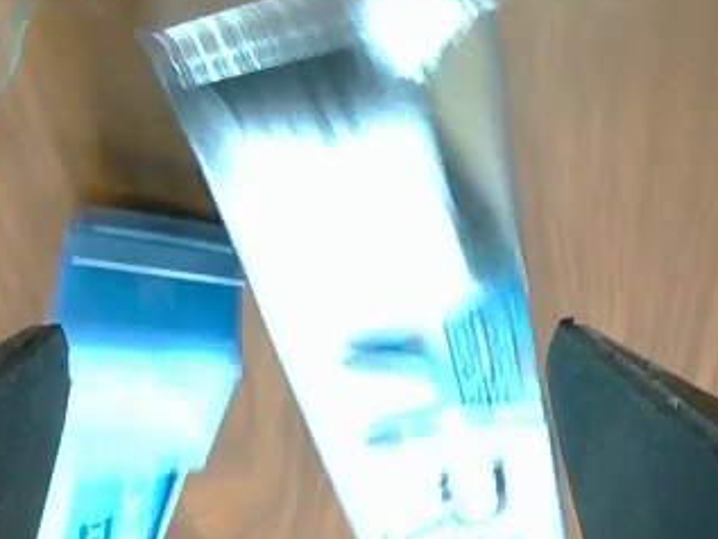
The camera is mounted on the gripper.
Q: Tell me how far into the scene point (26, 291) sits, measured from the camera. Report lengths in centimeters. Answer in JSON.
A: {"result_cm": 19.4}
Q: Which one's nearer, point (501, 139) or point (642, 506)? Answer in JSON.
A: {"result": "point (642, 506)"}
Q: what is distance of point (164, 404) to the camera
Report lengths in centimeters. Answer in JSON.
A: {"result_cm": 17.6}
